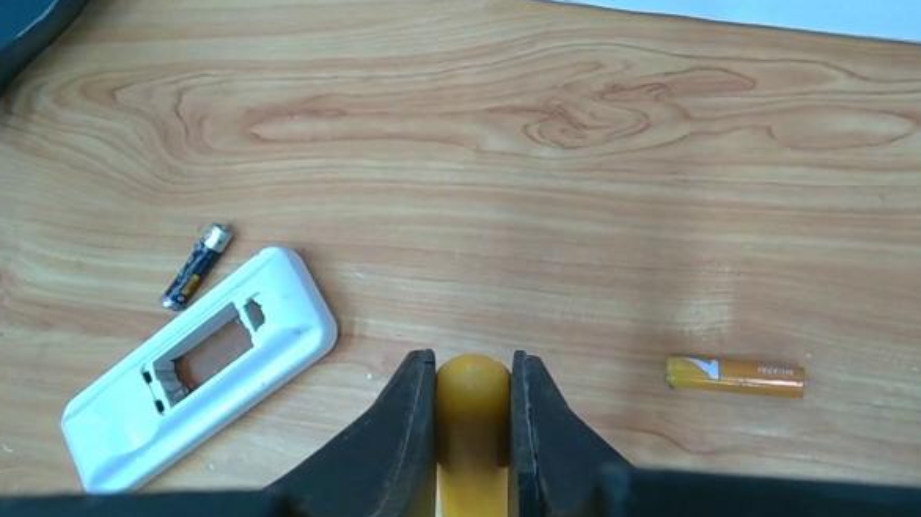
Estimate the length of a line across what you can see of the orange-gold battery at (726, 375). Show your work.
True size ≈ 4.2 cm
Edges: (667, 371), (804, 381)
Apparent size = √((804 - 667)² + (381 - 371)²) = 137 px
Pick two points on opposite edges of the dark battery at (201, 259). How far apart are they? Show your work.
True size ≈ 4.4 cm
Edges: (168, 308), (225, 225)
Apparent size = √((225 - 168)² + (308 - 225)²) = 101 px
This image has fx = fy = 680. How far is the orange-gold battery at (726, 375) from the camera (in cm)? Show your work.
Depth = focal length · true size / apparent size = 680 · 4.2 / 137 = 20.8 cm
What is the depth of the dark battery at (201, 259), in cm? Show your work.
Depth = focal length · true size / apparent size = 680 · 4.4 / 101 = 29.6 cm
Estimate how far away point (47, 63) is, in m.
0.34
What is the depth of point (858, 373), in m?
0.21
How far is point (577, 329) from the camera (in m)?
0.24
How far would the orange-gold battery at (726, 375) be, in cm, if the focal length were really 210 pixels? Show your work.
Depth = focal length · true size / apparent size = 210 · 4.2 / 137 = 6.4 cm
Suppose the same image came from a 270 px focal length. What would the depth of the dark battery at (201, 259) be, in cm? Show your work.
Depth = focal length · true size / apparent size = 270 · 4.4 / 101 = 11.8 cm
